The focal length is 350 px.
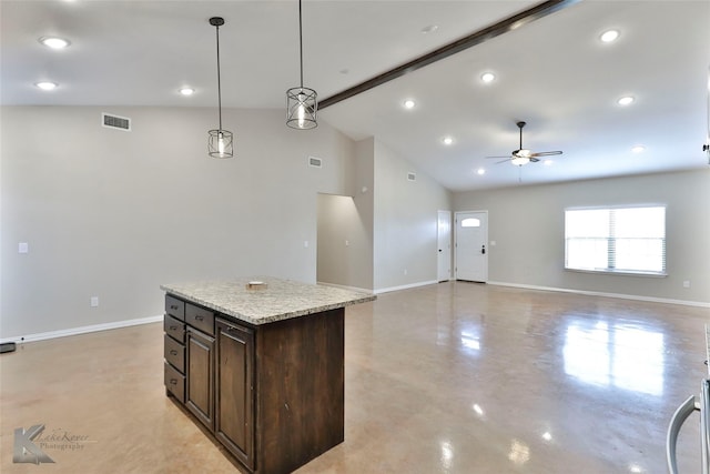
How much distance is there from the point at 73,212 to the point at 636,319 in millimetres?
8377

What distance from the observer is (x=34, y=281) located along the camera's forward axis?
4.28 metres

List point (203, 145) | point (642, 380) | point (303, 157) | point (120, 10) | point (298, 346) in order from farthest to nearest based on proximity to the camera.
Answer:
point (303, 157) > point (203, 145) > point (642, 380) > point (120, 10) > point (298, 346)

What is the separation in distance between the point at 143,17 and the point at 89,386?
317 cm

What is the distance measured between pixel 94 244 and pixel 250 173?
248cm

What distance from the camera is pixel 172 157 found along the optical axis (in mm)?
5262

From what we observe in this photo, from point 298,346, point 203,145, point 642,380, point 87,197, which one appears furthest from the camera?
point 203,145

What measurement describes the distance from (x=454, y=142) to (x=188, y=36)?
5.15m

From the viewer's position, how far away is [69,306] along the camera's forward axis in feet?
14.8

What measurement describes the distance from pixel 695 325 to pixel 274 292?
6.23 meters

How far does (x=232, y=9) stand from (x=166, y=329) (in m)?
2.73

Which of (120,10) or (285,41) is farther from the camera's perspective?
(285,41)

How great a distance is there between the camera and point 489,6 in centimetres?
354

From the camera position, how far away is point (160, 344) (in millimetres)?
4215

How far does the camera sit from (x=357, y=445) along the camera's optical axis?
7.36ft

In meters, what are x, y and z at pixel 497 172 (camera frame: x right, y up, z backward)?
(3.27, 1.48, -7.98)

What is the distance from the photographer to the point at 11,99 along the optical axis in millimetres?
3938

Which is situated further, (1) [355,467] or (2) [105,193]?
(2) [105,193]

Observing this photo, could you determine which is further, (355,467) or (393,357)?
(393,357)

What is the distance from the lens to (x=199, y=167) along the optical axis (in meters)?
5.51

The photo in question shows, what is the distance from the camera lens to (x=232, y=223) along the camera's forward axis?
5.87m

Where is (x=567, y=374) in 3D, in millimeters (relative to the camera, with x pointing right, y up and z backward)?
(2063, -1336, -3375)

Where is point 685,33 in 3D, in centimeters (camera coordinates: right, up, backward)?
(345, 212, -363)
